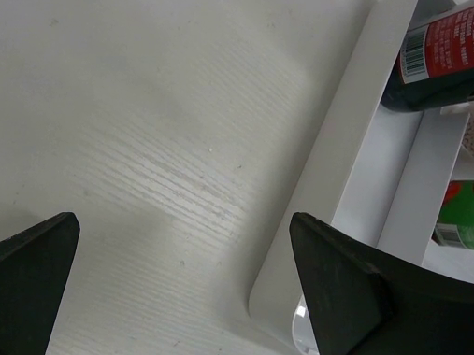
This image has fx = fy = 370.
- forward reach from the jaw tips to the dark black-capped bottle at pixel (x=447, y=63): 11.9 centimeters
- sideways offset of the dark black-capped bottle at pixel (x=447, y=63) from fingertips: right by 16.4 centimeters
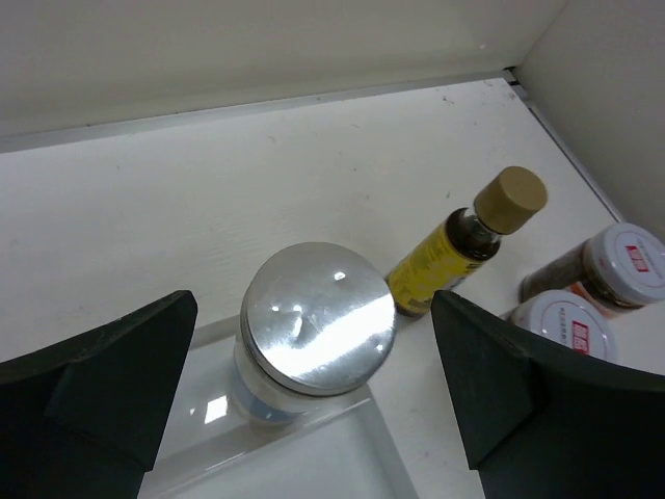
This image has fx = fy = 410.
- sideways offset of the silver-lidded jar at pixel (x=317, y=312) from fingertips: right by 0.2 centimeters
